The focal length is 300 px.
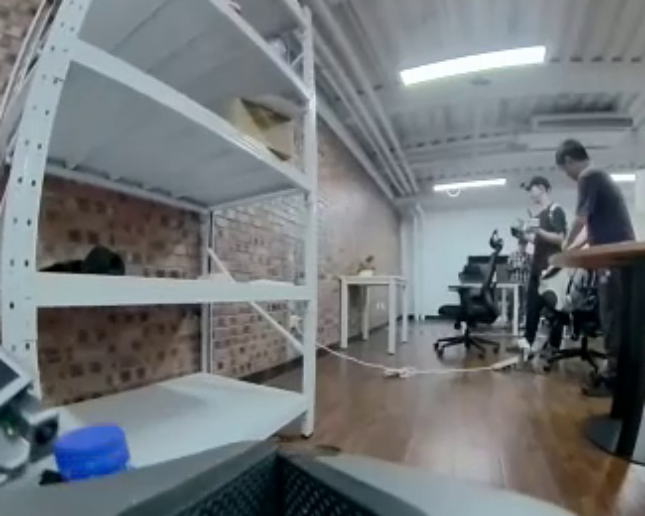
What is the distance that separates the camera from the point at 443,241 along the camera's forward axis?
213.33 inches

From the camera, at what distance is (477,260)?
17.604 feet

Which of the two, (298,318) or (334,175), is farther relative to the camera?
(334,175)

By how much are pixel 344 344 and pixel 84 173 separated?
2.696 metres

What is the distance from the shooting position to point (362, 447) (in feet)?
3.276

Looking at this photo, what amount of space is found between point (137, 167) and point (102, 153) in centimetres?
14.3

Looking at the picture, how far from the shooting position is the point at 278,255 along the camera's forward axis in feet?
6.909

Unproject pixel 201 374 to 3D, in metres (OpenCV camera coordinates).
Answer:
(-0.573, 0.555, 1.285)

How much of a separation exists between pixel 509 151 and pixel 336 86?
287.7 cm

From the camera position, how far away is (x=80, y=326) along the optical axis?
0.830 metres

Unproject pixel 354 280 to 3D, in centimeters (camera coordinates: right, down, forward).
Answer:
(32.6, 22.9, 306.0)

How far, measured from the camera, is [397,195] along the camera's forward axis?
5.739 m

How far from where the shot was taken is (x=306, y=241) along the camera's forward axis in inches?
45.98

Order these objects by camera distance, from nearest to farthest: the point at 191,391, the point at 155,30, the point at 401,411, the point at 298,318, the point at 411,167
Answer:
the point at 155,30
the point at 191,391
the point at 401,411
the point at 298,318
the point at 411,167

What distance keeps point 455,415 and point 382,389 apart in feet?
1.653

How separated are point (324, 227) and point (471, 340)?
183.9cm

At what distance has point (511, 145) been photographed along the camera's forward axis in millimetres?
4011

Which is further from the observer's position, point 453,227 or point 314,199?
point 453,227

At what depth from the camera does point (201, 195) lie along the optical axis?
1.231 meters

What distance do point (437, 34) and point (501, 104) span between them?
1447 millimetres

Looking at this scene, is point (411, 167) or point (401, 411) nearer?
point (401, 411)

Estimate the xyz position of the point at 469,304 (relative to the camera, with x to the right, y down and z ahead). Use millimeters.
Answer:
(1387, 413, 2715)

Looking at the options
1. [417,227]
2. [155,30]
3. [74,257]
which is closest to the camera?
[155,30]
